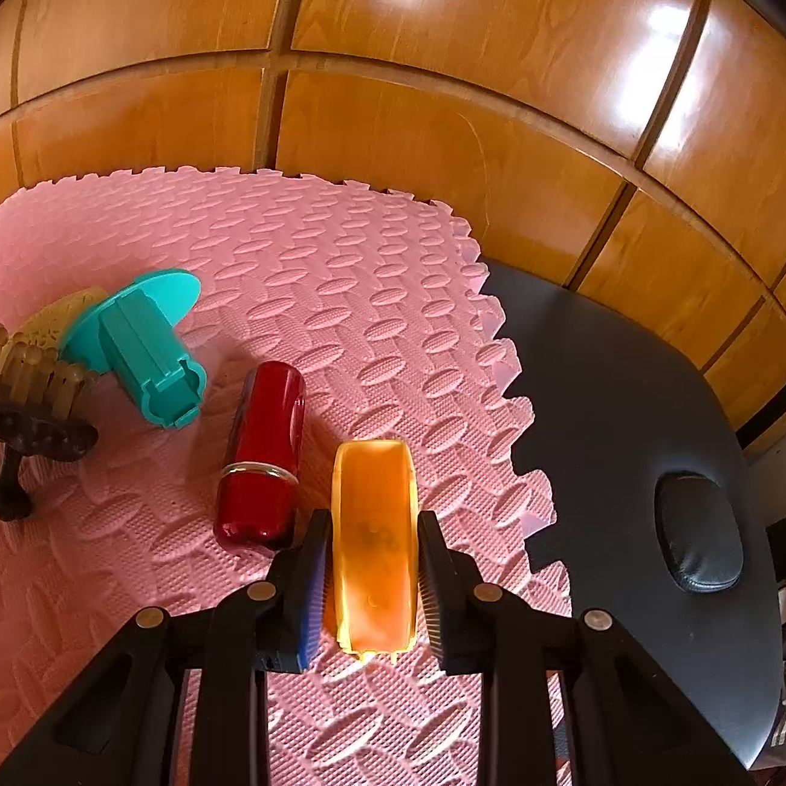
The red cylinder at 259,476 sits 11.0 cm from the camera.
The real-world width of the red cylinder at 259,476 is close to 2.5 cm.
